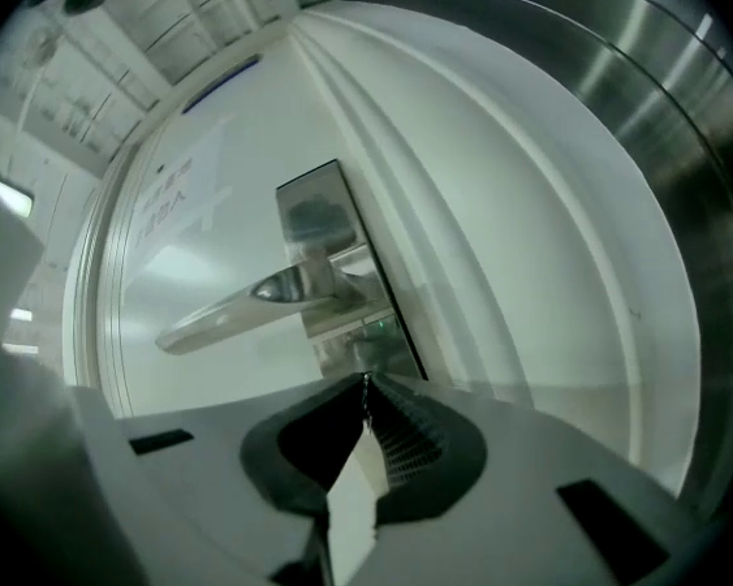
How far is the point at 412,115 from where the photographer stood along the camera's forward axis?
0.11m

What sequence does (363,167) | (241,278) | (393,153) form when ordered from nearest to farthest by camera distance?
(393,153) → (363,167) → (241,278)

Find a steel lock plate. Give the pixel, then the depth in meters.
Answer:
[330,229], 0.152 meters

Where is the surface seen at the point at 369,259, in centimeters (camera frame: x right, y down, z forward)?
(0.2, -2.4, 13.8)

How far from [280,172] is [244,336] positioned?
0.17m

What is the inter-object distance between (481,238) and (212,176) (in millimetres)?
334

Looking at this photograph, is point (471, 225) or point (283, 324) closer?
point (471, 225)

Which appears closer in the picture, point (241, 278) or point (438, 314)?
point (438, 314)

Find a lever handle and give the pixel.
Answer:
[232,311]

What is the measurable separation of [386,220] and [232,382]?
7.73 inches

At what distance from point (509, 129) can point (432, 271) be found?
0.363 ft

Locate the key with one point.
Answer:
[365, 390]

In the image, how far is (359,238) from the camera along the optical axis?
14.4cm

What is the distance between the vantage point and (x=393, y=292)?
13.1cm

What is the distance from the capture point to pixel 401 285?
0.13 meters

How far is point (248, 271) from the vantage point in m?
0.17

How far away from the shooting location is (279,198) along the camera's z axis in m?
0.17

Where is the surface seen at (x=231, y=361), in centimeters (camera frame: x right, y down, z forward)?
(-12.5, 6.5, 15.8)

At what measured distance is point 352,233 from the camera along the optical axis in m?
0.15

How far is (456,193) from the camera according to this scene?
102 mm
